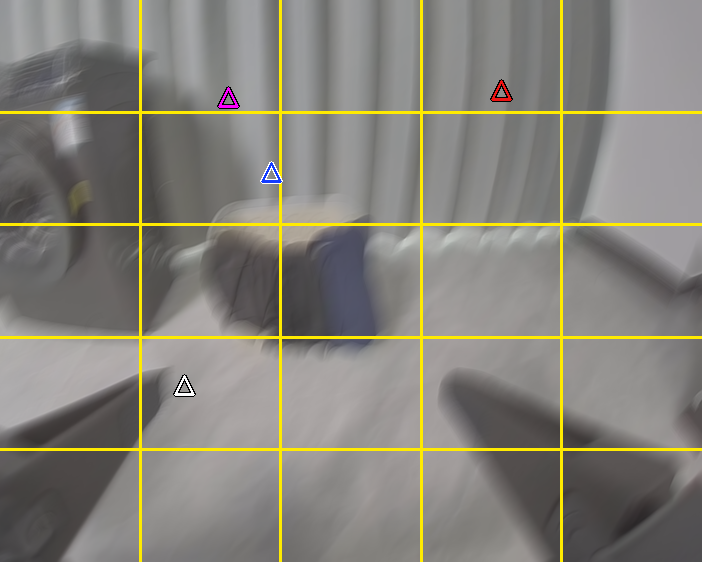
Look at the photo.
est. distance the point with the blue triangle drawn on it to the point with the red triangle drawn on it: 1.053 meters
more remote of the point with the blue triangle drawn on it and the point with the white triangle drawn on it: the point with the blue triangle drawn on it
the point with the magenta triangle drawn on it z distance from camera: 0.956 meters
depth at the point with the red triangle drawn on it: 1.104 meters
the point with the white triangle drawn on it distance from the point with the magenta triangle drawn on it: 1.015 meters
